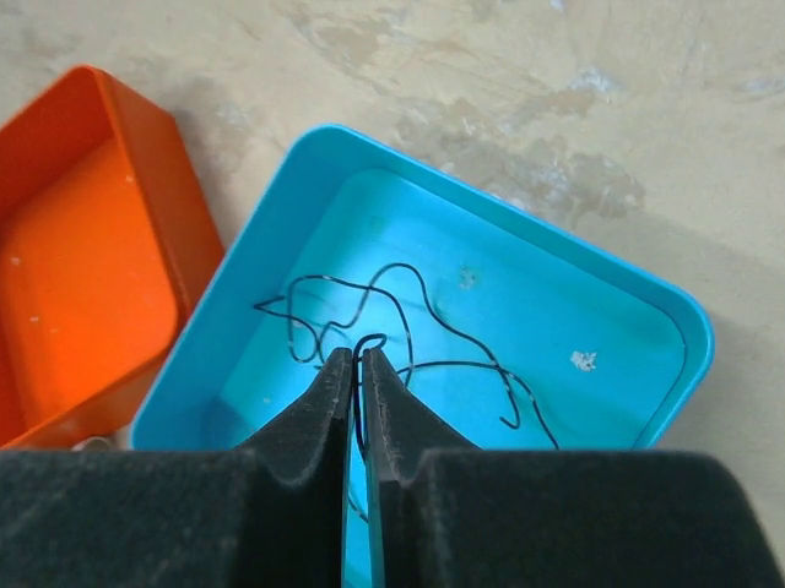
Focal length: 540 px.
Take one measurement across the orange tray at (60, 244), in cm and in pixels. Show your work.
Actual size ≈ 19.7 cm
Edges: (24, 111), (97, 433)
Size in the image = sqrt((97 - 24)^2 + (433 - 111)^2) = 330 px
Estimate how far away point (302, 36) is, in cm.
31.5
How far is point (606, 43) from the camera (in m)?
0.249
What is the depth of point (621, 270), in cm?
18.5
